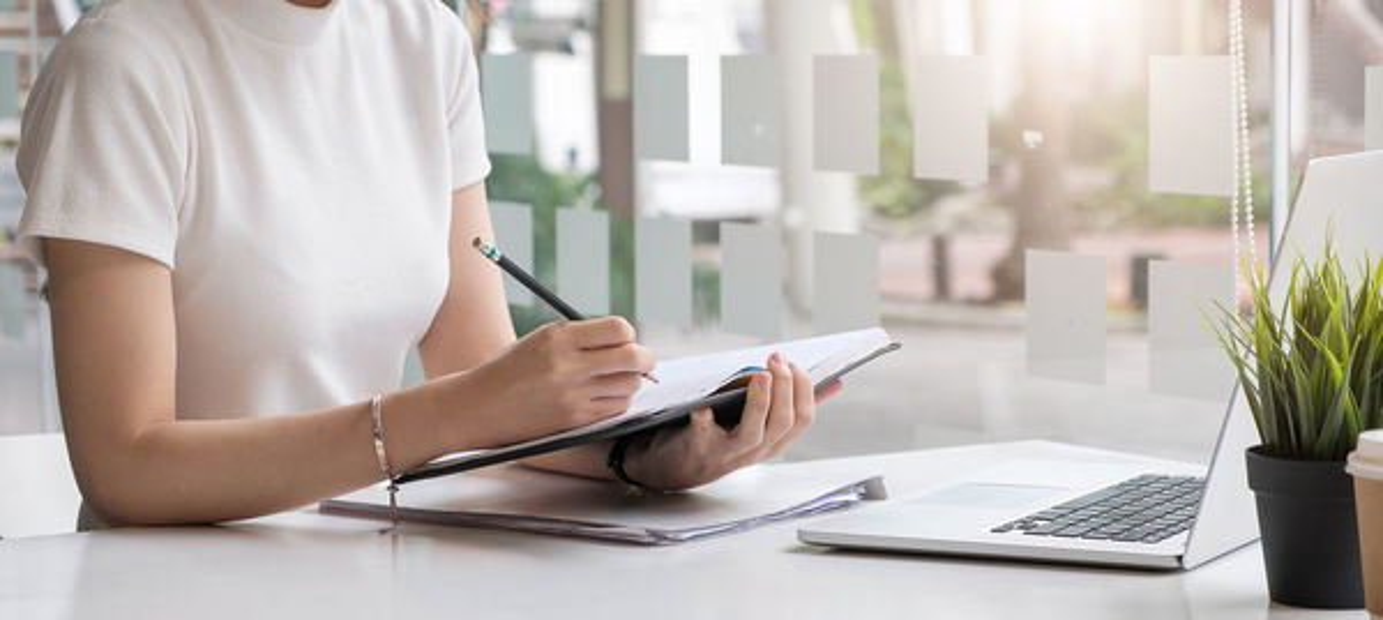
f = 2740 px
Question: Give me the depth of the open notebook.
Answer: ~170 cm.

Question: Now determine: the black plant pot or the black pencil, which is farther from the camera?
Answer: The black pencil.

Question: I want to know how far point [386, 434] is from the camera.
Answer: ~172 cm.

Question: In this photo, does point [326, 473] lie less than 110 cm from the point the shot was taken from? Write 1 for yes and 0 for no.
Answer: 0

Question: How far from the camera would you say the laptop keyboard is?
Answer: ~167 cm.

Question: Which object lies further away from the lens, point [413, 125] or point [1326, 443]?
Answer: Point [413, 125].

